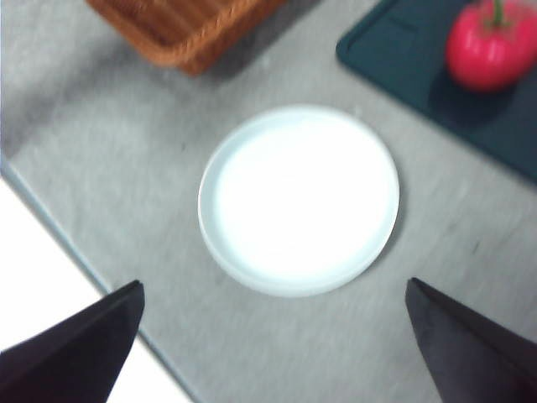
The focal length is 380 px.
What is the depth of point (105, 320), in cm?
9.9
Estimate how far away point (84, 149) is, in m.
0.432
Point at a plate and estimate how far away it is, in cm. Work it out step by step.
Location: (299, 196)
Edge pixels: (198, 201), (398, 201)
Size in pixels = 398 − 198 = 200 px
Actual size ≈ 18.5 cm
Distance = focal length × actual size ÷ size in pixels = 380 × 18.5 ÷ 200 = 35.1 cm
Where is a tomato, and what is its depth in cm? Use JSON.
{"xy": [491, 46], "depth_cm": 31.9}
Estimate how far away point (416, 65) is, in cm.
39.3
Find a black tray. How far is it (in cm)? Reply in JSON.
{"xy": [394, 46], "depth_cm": 40.5}
